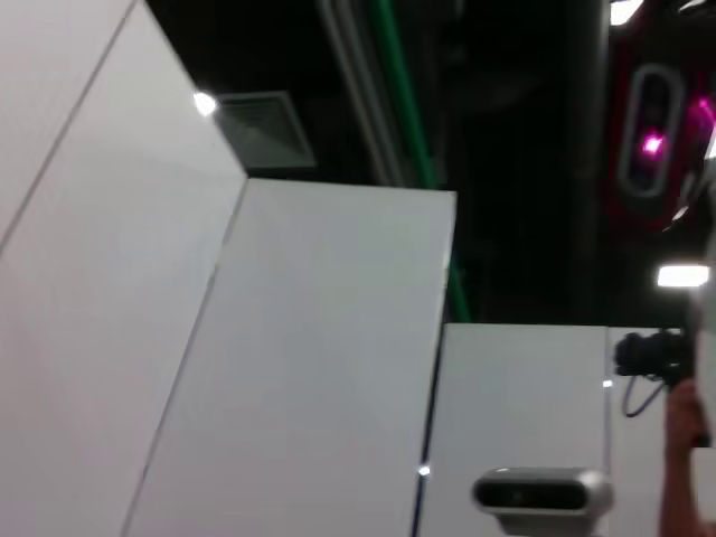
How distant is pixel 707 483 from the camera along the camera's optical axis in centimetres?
135.8

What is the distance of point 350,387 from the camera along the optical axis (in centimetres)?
104.9

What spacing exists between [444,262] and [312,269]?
8.84 inches

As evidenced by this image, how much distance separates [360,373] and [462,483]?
0.577 meters

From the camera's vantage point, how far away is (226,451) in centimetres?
101.4

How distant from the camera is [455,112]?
3161 mm

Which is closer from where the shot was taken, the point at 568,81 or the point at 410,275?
the point at 410,275

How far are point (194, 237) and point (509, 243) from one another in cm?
296.3

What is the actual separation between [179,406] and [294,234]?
35.3 cm

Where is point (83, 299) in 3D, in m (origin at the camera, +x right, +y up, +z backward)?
(-0.344, -0.036, -0.885)

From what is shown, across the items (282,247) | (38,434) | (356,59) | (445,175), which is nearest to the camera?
(38,434)

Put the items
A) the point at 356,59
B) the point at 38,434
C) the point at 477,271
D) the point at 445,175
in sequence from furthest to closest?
the point at 477,271
the point at 445,175
the point at 356,59
the point at 38,434

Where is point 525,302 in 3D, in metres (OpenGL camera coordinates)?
(1.084, -0.192, -4.243)

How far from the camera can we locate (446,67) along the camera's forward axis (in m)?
2.992

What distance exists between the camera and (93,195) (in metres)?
0.893

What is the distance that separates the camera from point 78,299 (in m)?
0.876

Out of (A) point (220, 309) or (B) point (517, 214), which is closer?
(A) point (220, 309)

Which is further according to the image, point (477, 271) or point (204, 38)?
point (477, 271)

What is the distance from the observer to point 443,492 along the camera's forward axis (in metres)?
1.491

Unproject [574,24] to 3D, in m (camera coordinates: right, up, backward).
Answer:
(0.869, 0.964, -2.675)

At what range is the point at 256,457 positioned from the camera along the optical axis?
1007 mm

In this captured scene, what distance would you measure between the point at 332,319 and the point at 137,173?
37.6 cm

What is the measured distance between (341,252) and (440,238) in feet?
0.563
